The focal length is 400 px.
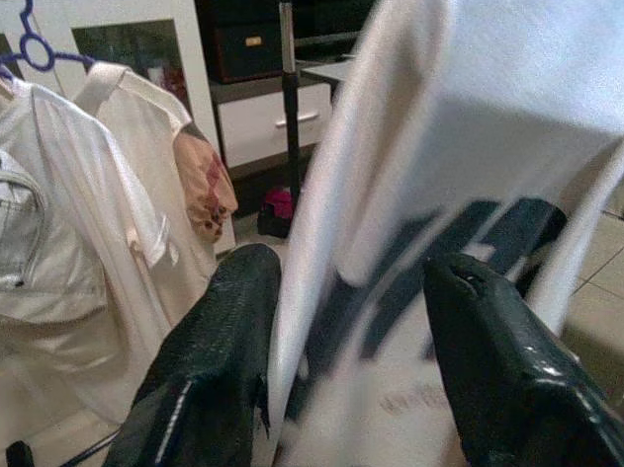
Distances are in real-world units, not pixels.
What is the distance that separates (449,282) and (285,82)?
2.454 feet

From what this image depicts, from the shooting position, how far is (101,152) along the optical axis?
47.8cm

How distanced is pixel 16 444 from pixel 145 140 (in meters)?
0.807

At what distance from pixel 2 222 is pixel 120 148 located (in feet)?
0.472

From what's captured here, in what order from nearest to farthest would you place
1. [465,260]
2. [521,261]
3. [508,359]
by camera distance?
[508,359] < [465,260] < [521,261]

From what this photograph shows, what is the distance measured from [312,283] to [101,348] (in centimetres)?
68.9

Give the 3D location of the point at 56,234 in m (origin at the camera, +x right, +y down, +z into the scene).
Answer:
(-0.308, 0.001, 0.490)

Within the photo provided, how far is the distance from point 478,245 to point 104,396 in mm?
915

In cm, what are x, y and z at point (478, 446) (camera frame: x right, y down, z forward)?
(2.9, 3.7, 7.0)

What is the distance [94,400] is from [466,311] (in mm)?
975

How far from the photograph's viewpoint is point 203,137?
531 mm

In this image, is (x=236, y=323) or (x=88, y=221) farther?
(x=88, y=221)

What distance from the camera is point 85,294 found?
541 mm

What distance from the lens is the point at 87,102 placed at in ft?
1.645

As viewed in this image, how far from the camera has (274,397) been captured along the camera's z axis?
7.5 cm

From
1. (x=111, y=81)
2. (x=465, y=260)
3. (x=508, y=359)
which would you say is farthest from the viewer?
(x=111, y=81)

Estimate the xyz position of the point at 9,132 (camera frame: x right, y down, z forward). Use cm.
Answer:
(-35.1, -11.7, 47.2)

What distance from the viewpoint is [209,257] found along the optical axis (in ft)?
2.117

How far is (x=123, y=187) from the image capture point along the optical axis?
0.497 metres

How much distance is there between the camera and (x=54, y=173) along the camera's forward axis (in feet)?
1.635

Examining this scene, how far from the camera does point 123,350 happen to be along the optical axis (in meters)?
0.701

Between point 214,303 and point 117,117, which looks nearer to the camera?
point 214,303

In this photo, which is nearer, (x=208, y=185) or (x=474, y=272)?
(x=474, y=272)
